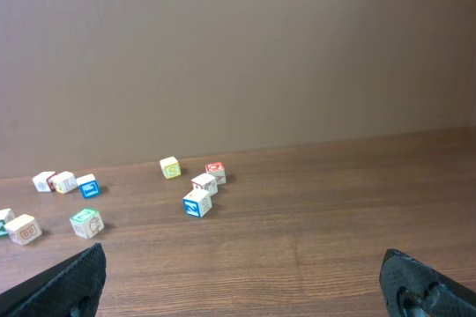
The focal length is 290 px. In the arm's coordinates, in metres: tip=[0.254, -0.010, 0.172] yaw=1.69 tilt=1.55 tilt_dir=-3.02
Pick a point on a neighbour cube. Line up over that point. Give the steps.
Neighbour cube: pixel (197, 203)
Where the gripper would land: below the image
Error right in the image ≈ -0.086 m
Error up in the image ≈ 0.286 m
Image right, in the arm's axes = (cos(yaw), sin(yaw)) = (cos(1.69), sin(1.69)) = (-0.119, 0.993)
Image up, in the arm's axes = (-sin(yaw), cos(yaw)) = (-0.993, -0.119)
Move = error right · image right + error up · image up = -0.086 · (-0.119, 0.993) + 0.286 · (-0.993, -0.119) = (-0.274, -0.119) m
Goal = tip + move = (0.254, -0.010) + (-0.274, -0.119) = (-0.020, -0.129) m
Length of the move = √((-0.274)² + (-0.119)²) = 0.299 m
Lined up already (within 0.02 m)? 0.299 ≥ 0.02, so no
